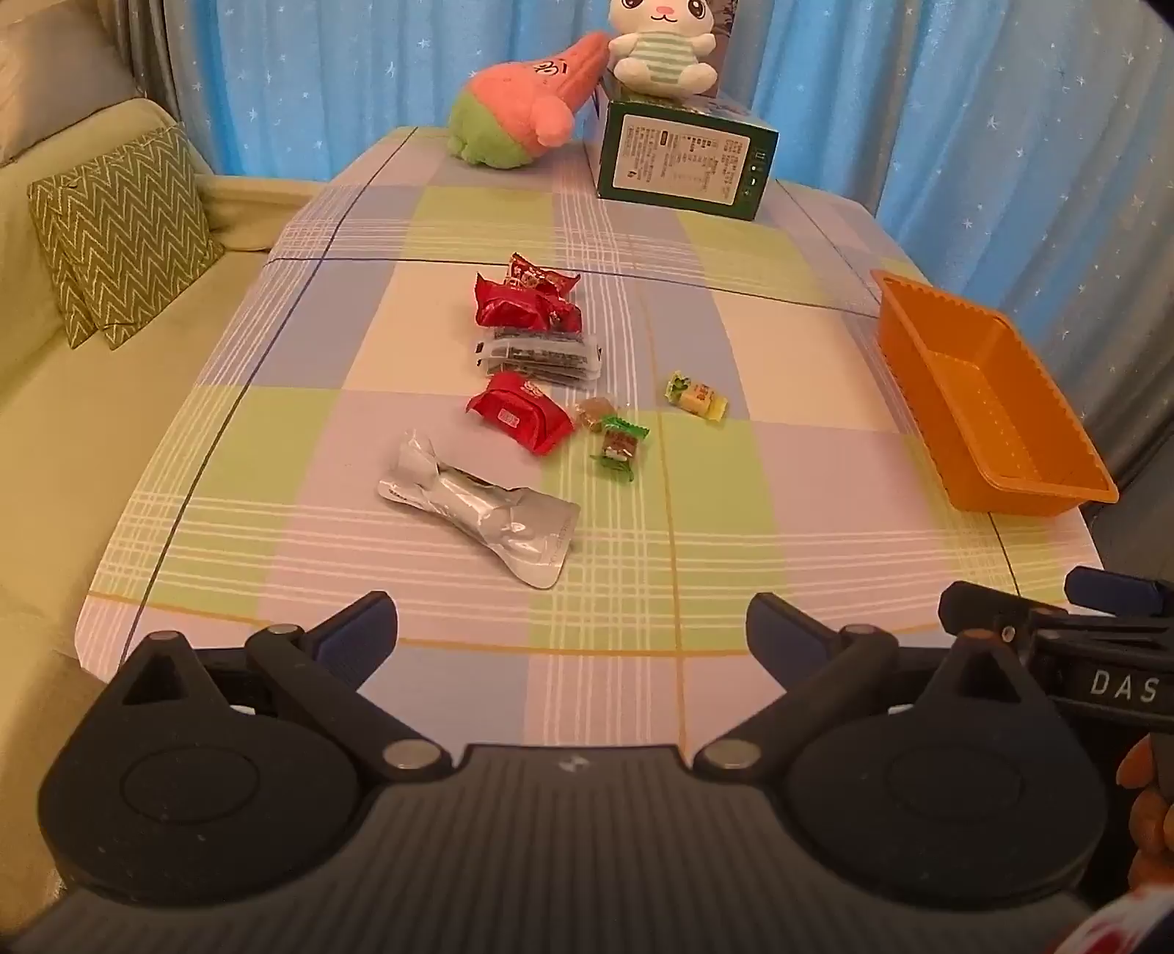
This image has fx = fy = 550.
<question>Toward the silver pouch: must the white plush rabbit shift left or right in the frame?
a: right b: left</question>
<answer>b</answer>
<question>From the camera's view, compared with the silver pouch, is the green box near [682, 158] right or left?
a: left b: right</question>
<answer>b</answer>
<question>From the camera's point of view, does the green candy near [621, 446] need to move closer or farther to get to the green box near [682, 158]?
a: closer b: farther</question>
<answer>b</answer>
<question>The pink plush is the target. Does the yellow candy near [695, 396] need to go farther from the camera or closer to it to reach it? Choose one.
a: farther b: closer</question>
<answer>a</answer>
